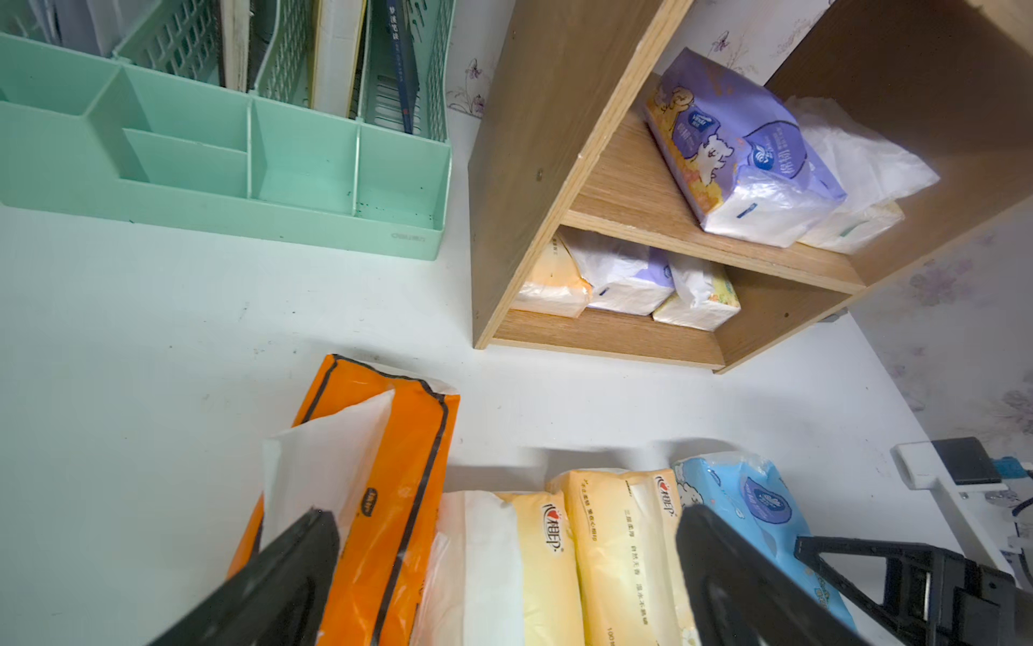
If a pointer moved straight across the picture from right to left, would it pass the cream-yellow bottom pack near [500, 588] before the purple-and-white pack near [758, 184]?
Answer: no
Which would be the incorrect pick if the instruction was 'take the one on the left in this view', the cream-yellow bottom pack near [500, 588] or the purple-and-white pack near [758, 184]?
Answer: the purple-and-white pack
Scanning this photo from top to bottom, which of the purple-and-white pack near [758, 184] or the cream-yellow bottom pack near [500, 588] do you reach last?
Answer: the cream-yellow bottom pack
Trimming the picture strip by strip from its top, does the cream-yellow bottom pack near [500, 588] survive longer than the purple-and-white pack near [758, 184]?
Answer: yes
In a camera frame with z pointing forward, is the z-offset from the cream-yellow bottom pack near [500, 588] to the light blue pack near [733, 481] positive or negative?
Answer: positive
